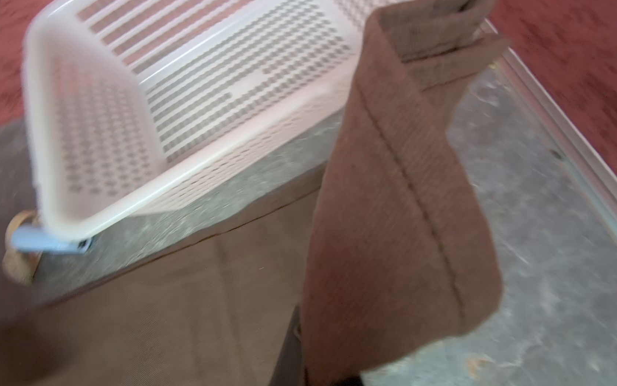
From the lens, point <277, 337> is about 234 mm away.
From the lens, point <492, 178> is about 231 mm away.
From the lens, point <179, 89> is about 325 mm away.
From the lens, point <595, 380> is about 187 mm away.
